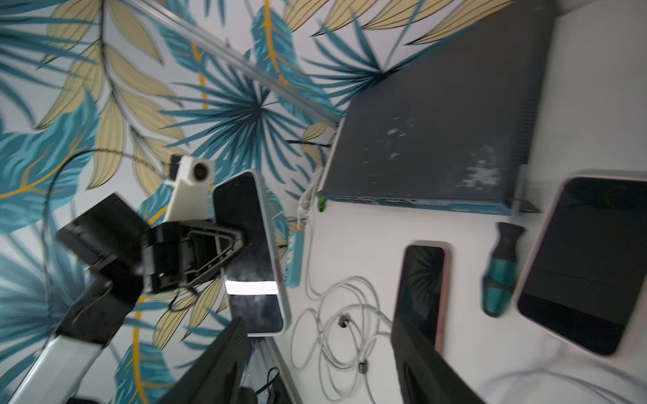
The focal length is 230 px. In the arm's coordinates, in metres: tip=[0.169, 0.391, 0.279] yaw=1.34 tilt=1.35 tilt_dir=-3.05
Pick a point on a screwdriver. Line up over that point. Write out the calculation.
Screwdriver: at (499, 278)
Spot straight below the gripper: (554, 375)
Offset right in the image ≈ 0.004 m
Offset up in the image ≈ 0.077 m
Image right, in the arm's axes = (cos(yaw), sin(yaw)) = (cos(1.34), sin(1.34)) = (0.229, 0.973)
Image up, in the arm's axes = (-sin(yaw), cos(yaw)) = (-0.973, 0.229)
Move = offset right * image right + offset up * image up = 0.004 * (0.229, 0.973) + 0.077 * (-0.973, 0.229) = (-0.074, 0.022) m
New position = tip + move = (0.169, 0.391) + (-0.074, 0.022) = (0.095, 0.413) m
Distance to move = sqrt((-0.074)^2 + 0.022^2) = 0.077 m
Lined up before moving (within 0.02 m)? 0.077 >= 0.02, so no
